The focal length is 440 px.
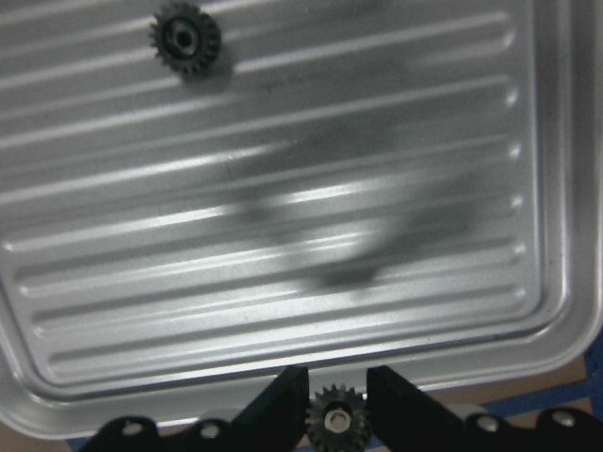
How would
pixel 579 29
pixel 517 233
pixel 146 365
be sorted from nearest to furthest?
pixel 579 29, pixel 517 233, pixel 146 365

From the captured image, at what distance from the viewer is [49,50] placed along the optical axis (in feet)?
0.504

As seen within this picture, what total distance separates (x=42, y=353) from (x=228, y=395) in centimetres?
8.4

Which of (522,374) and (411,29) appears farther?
(522,374)

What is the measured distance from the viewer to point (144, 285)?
179mm

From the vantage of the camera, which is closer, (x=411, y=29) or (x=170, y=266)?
(x=411, y=29)

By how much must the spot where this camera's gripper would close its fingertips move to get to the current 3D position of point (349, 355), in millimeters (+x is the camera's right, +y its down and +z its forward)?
(7, -3, 27)

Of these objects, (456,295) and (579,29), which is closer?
(579,29)

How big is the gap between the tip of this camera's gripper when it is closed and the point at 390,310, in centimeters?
3.9

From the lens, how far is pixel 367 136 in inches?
6.29

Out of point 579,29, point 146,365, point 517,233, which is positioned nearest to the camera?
point 579,29

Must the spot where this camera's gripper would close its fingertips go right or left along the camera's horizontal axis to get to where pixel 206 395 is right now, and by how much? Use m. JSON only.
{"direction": "left", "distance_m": 0.054}

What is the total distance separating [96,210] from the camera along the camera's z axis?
0.559ft

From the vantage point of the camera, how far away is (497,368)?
0.575ft

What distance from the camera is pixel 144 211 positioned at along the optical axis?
0.170 metres

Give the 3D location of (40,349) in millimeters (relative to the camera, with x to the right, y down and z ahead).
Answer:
(-117, 55, 189)

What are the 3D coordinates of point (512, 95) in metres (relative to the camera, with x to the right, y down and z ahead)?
(0.073, -0.045, 0.154)

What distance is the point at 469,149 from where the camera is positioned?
0.160 meters

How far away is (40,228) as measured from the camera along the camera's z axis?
17.3 cm

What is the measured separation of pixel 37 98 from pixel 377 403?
15.8 cm

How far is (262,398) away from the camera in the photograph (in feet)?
0.390

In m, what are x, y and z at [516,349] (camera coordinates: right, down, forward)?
(0.086, 0.052, 0.178)

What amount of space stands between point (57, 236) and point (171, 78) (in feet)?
0.260

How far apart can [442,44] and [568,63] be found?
0.144 ft

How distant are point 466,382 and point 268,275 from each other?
3.59 inches

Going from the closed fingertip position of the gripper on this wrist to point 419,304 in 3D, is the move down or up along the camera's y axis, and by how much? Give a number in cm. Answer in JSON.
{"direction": "up", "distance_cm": 2.7}
